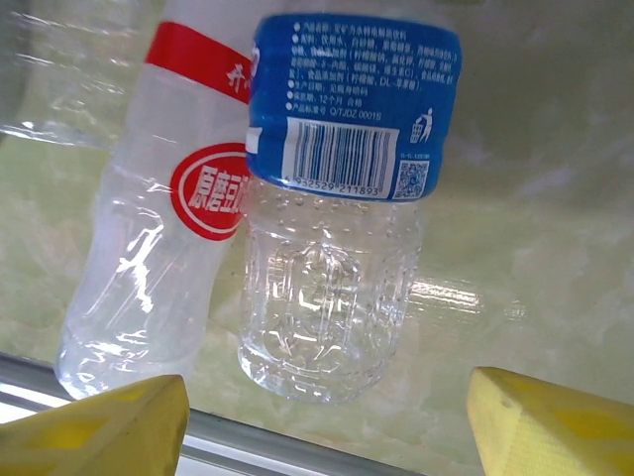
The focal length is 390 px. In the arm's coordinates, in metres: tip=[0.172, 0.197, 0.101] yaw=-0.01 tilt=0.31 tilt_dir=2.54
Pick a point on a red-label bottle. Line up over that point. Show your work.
Red-label bottle: pixel (139, 268)
Spot straight below the gripper: (353, 324)
Error right in the image ≈ -0.078 m
Error up in the image ≈ 0.014 m
Image right, in the arm's axes = (cos(yaw), sin(yaw)) = (cos(-0.01), sin(-0.01)) = (1.000, -0.010)
Image up, in the arm's axes = (-sin(yaw), cos(yaw)) = (0.010, 1.000)
Move = error right · image right + error up · image up = -0.078 · (1.000, -0.010) + 0.014 · (0.010, 1.000) = (-0.078, 0.015) m
Goal = tip + move = (0.172, 0.197) + (-0.078, 0.015) = (0.094, 0.212) m
Distance to move = √((-0.078)² + 0.015²) = 0.079 m
Lined up before the move (within 0.02 m)? 0.079 ≥ 0.02, so no
